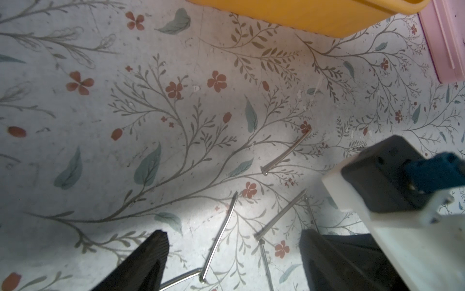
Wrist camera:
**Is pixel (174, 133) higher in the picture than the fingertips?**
Yes.

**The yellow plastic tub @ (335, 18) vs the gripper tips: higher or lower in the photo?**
In the photo, the yellow plastic tub @ (335, 18) appears higher than the gripper tips.

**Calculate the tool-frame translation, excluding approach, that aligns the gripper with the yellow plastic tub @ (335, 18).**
The sideways and vertical offset from the gripper's axis to the yellow plastic tub @ (335, 18) is 0.090 m to the right and 0.116 m up.

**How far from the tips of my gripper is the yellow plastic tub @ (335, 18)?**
The fingertips are 0.185 m from the yellow plastic tub @ (335, 18).

